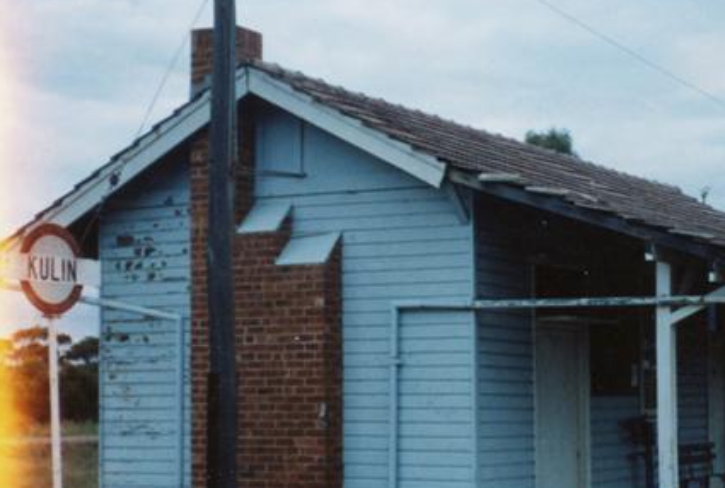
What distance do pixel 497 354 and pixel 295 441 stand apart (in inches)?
81.4

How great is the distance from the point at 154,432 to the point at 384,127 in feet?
13.6

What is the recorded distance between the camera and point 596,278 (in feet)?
50.7

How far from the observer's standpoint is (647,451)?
52.1 feet

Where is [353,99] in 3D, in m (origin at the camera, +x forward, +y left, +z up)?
(15.00, 0.08, 1.50)

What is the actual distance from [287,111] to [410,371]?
281 cm

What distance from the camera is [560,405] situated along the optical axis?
14497mm

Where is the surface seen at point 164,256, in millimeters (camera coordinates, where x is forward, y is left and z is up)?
(14871, 2024, -136)

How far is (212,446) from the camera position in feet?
38.1

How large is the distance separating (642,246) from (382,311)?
327 centimetres

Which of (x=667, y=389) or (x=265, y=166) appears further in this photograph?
(x=265, y=166)

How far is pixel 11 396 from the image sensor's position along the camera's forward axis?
190ft

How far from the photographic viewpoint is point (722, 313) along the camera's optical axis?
18.1 meters

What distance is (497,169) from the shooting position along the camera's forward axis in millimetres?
13906

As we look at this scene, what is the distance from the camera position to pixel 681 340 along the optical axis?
678 inches

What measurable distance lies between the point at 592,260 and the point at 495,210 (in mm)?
2260

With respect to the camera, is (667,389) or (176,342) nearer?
(667,389)

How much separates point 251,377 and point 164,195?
238 cm

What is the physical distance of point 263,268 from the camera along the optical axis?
45.3 ft

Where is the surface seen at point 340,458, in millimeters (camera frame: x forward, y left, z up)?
(13519, 212, -2033)
